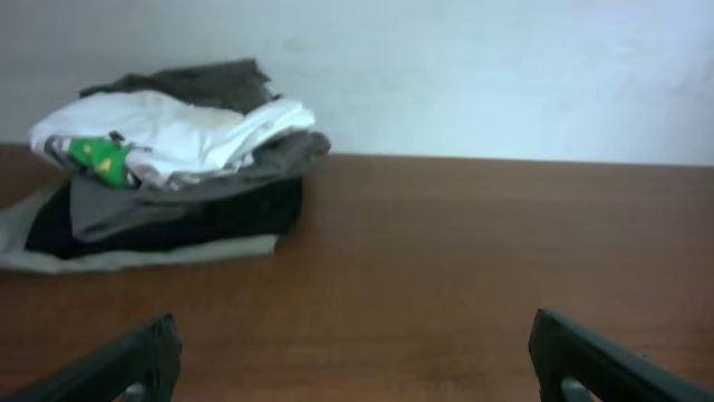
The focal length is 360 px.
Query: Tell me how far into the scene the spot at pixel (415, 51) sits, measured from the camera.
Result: 55.8 centimetres
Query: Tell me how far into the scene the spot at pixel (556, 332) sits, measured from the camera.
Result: 8.3 centimetres
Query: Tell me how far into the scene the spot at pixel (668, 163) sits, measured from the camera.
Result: 68.9 centimetres
